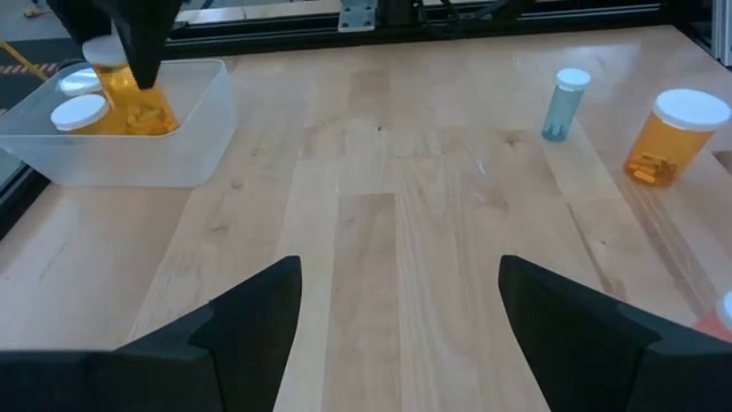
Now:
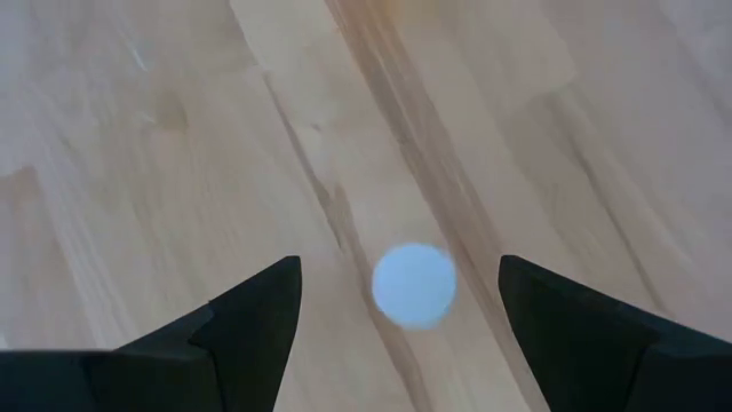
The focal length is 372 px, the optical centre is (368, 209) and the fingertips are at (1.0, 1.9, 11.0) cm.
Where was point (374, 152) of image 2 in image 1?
[649, 272]
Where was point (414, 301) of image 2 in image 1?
out of view
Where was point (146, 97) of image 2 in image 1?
[481, 187]
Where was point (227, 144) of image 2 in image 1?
[534, 229]
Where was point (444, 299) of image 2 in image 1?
out of view
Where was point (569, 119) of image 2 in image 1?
out of view
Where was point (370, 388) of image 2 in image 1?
out of view
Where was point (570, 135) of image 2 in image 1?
out of view
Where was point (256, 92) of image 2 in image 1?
[560, 210]
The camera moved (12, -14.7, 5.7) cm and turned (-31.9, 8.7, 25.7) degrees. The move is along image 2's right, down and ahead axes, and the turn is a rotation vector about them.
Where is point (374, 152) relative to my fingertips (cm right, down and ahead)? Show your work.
Match in image 1: (649, 272)
Lens distortion: small
Without the rotation = (649, 272) rotated by (31.9, -8.7, -25.7) degrees = (556, -61)
Disparity in y = -61 - 152 = -213 px
Pixels from centre = -61 - 209 = -270 px
Depth = (focal length × move down - pixels from centre × move ahead) / disparity = (372 × (-14.7) - (-270) × 5.7) / (-213) = (-5468.4 - (-1539)) / (-213) = -3929.4 / (-213) = 18.4 cm
Right of the camera = (x - centre x) × depth / focal length = (374 - 368) × 18.4 / 372 = 0.3 cm
Down from the camera = (y - centre y) × depth / focal length = (152 - 209) × 18.4 / 372 = -2.8 cm
Offset = (right, down, depth) - fingertips = (0.3, -2.8, 18.4) - (1.0, 1.9, 11.0) = (-0.7, -4.7, 7.4) cm
If I closed now, would that point be between the fingertips? no
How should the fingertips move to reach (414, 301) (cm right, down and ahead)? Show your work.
Match in image 1: out of view, so can't triangulate
Estimated depth ≈ 11.4 cm
Right of the camera = (x - centre x) × depth / focal length = (414 - 368) × 11.4 / 372 = 1.4 cm
Down from the camera = (y - centre y) × depth / focal length = (301 - 209) × 11.4 / 372 = 2.8 cm
Offset = (right, down, depth) - fingertips = (1.4, 2.8, 11.4) - (1.0, 1.9, 11.0) = (0.4, 0.9, 0.4) cm
If I closed now, would that point be between the fingertips? maybe
